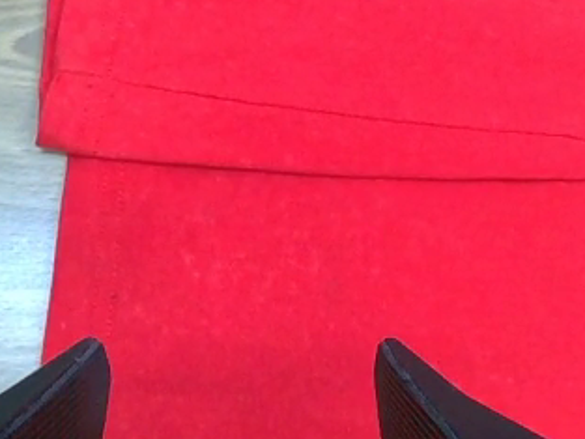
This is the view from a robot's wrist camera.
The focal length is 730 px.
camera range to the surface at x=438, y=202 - 28.1 cm
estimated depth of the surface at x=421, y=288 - 27.5 cm
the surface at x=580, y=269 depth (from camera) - 28.6 cm
